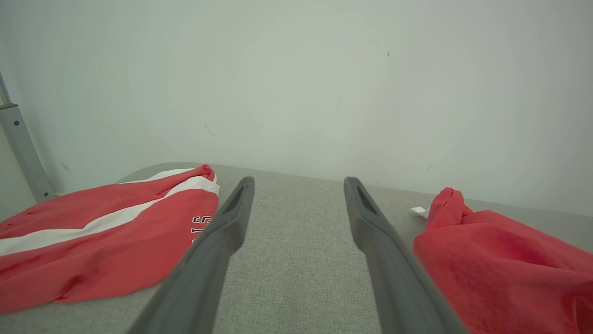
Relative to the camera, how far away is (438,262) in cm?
19.5

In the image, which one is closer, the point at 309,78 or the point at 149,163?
the point at 309,78

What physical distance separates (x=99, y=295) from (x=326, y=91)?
1.548ft

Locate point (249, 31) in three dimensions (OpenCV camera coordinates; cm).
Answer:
(-9.2, -26.4, 45.7)

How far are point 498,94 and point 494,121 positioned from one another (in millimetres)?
60

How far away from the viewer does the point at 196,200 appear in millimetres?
245

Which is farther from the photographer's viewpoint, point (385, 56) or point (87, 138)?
point (87, 138)

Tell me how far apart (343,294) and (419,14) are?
50.5 centimetres

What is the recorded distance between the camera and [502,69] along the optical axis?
455 mm

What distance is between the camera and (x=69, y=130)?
0.57 meters

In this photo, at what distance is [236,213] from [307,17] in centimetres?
47.0

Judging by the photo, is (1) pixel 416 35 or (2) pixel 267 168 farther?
(2) pixel 267 168

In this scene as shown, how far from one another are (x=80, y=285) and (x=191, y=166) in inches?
10.45

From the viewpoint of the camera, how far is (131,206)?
252 mm

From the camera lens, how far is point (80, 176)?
0.63m

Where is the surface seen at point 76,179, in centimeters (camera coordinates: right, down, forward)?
(-64.2, 5.6, 63.9)

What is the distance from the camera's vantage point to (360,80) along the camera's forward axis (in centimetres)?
48.2

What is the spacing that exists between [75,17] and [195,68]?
0.930ft

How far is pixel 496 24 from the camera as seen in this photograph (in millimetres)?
423

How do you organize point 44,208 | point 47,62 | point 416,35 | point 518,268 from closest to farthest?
point 518,268 < point 44,208 < point 416,35 < point 47,62

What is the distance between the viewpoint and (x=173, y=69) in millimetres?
496

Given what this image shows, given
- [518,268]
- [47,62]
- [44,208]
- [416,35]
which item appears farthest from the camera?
[47,62]

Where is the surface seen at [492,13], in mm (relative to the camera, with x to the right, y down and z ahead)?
(386, -288, 417)
